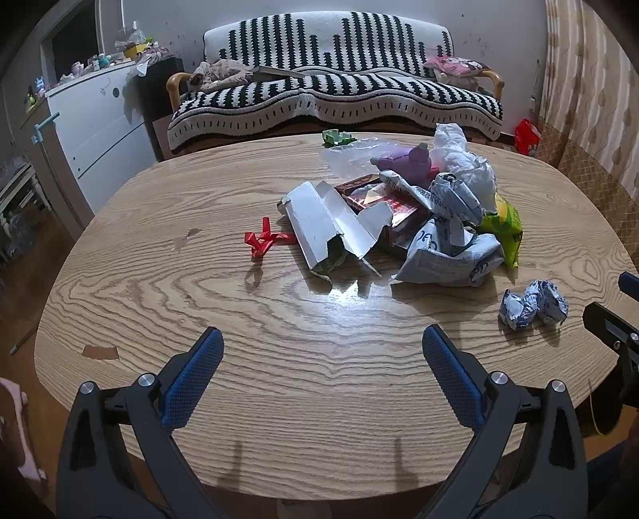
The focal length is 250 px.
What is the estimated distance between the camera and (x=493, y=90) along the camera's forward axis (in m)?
0.85

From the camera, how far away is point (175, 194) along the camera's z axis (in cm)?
33.8

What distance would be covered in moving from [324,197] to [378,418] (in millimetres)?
212

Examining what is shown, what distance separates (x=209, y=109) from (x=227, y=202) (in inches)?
32.12

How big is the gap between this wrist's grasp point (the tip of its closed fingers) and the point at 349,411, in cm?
7.1

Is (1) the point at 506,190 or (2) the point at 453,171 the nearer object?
(2) the point at 453,171

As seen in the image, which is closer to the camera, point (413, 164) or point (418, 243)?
point (418, 243)

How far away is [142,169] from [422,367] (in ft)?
5.59

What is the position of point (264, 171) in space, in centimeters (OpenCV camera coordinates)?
(-8.6, -13.6, 35.7)

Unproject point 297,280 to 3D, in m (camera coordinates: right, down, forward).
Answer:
(-0.020, 0.019, 0.218)

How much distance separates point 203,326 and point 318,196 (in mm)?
161

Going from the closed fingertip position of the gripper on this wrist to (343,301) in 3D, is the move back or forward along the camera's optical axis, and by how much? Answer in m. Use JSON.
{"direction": "forward", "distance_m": 0.070}

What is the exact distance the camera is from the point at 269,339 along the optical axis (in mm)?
181

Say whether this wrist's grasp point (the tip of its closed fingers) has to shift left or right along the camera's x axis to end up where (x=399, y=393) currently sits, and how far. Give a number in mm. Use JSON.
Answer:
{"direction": "right", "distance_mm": 55}

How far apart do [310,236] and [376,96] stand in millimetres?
917

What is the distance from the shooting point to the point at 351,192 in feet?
0.81

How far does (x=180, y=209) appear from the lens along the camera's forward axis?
12.12 inches

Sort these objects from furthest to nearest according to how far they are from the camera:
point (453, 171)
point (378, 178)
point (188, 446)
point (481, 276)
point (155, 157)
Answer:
point (155, 157) → point (378, 178) → point (453, 171) → point (481, 276) → point (188, 446)

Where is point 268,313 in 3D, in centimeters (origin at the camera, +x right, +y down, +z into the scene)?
(-4.2, 4.6, 19.6)

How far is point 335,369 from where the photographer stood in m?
0.16

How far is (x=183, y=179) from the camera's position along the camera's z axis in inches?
14.49

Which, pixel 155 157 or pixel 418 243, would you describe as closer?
pixel 418 243

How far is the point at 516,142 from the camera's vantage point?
1569mm

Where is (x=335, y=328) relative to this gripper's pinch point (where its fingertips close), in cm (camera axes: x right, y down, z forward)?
(1.2, 1.9, 5.5)

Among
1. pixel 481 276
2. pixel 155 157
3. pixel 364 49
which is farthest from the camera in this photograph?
pixel 155 157

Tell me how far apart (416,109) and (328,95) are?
38.0 cm

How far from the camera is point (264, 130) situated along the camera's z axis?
0.90m
